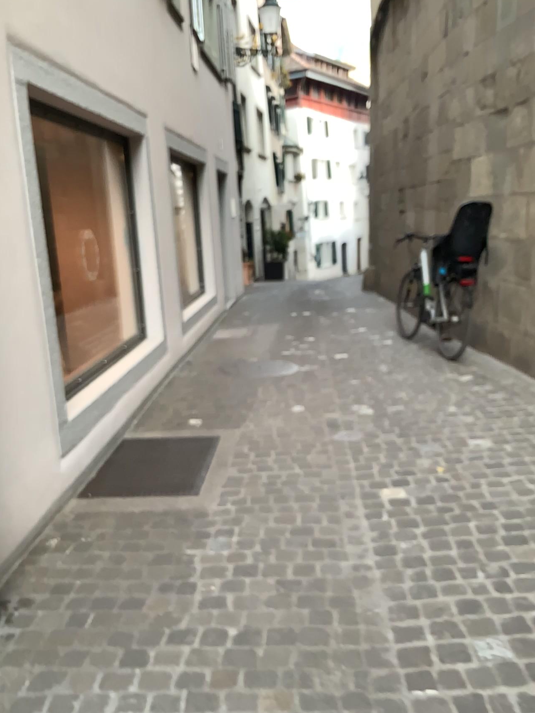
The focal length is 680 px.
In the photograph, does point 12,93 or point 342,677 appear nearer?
point 342,677

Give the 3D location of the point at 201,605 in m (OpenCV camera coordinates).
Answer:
(-0.25, 0.92, 2.50)

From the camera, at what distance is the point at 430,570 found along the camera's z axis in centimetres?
262

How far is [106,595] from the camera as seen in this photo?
2586mm

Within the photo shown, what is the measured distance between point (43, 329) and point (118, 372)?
61.1 inches

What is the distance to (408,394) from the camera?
4.93m

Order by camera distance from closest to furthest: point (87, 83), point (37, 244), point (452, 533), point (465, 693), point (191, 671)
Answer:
point (465, 693) → point (191, 671) → point (452, 533) → point (37, 244) → point (87, 83)

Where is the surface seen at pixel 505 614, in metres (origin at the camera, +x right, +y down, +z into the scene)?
(0.81, 0.88, 2.32)

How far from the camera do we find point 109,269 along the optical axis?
4862mm

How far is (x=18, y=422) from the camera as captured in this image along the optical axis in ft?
9.54

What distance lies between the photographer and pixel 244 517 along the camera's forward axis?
320cm

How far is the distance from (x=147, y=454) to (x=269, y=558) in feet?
4.93

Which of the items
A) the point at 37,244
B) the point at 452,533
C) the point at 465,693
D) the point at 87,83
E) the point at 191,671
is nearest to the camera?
the point at 465,693

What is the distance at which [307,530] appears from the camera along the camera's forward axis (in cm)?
303

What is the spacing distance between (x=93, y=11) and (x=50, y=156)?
47.8 inches

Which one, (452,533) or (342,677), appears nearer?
(342,677)

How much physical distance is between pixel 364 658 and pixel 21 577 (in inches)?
56.0

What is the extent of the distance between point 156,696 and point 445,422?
2.72m

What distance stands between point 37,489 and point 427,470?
1942 millimetres

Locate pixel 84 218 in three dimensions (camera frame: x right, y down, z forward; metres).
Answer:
(-1.19, -0.90, 4.39)

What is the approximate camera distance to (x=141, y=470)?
12.7 feet

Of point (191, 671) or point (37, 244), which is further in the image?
point (37, 244)

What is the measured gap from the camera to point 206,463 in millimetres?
3898
